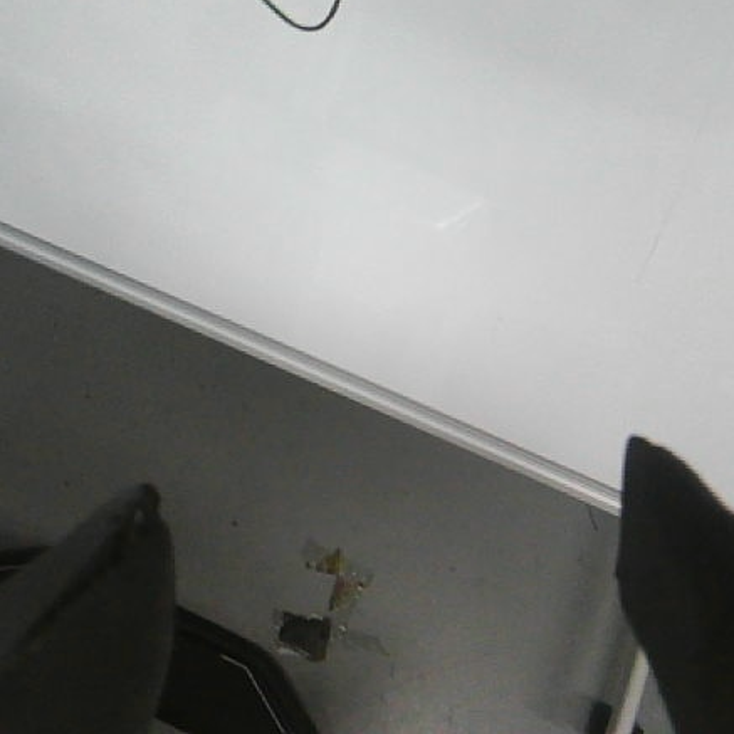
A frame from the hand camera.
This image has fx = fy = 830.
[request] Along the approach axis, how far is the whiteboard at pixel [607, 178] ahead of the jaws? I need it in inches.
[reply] 10.1in along the approach axis.
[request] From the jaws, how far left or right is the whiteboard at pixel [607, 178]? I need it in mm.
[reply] That's 91mm right.
